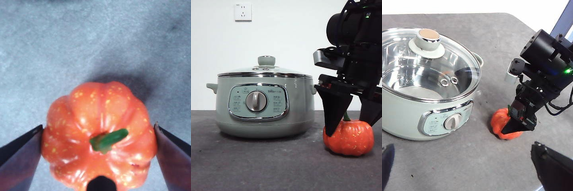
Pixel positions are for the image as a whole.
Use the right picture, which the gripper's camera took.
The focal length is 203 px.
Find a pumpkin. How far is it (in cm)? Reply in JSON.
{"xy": [499, 126], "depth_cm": 48.6}
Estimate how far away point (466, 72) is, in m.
0.480
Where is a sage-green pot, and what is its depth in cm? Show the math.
Pixel: (407, 113)
Opposite edges: (385, 131), (439, 33)
Span in pixels = sqrt((439 - 385)^2 + (131 - 33)^2) = 112 px
Physical span ≈ 21.9 cm
Distance from the camera = focal length * physical span / span in pixels = 203 * 21.9 / 112 = 39.7 cm
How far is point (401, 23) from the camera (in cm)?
77.8
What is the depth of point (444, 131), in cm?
40.5
